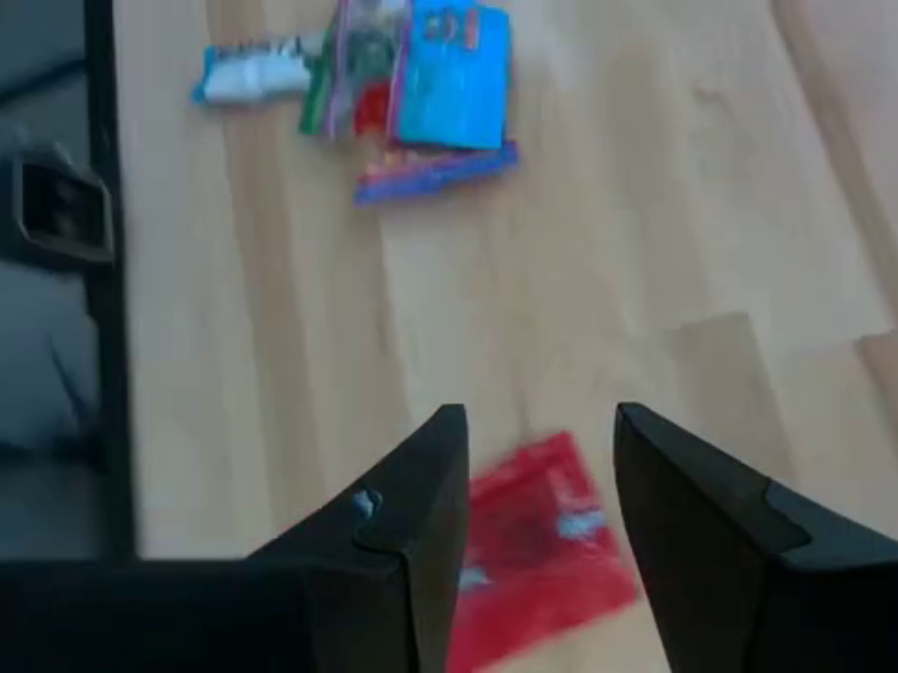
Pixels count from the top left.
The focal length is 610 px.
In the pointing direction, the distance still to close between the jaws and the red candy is 81 mm.
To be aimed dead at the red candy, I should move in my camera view down.
